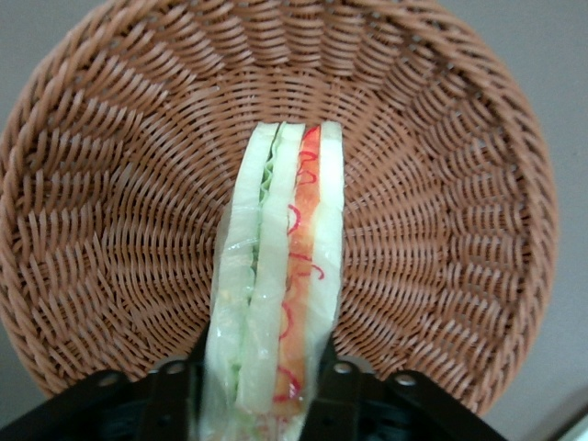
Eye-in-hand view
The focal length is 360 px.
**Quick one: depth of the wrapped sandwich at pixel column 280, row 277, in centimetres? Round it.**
15 centimetres

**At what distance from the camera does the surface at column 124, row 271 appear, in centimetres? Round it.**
23 centimetres

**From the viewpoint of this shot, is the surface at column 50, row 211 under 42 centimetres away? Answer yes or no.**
yes

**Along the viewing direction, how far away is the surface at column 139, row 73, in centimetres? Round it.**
19 centimetres

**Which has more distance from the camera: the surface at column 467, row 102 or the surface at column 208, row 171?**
the surface at column 208, row 171

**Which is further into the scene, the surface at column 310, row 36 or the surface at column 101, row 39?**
the surface at column 310, row 36

